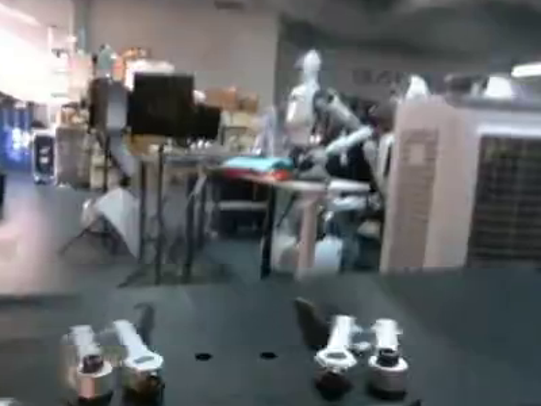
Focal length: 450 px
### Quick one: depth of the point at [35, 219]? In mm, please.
About 3984 millimetres from the camera.

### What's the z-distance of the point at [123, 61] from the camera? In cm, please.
It's 580.5 centimetres away.

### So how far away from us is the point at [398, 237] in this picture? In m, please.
1.740 metres.

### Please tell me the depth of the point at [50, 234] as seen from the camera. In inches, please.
141.0 inches.

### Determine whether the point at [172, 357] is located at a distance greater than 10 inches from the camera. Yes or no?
yes

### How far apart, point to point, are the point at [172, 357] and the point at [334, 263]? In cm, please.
It's about 272.7 centimetres.

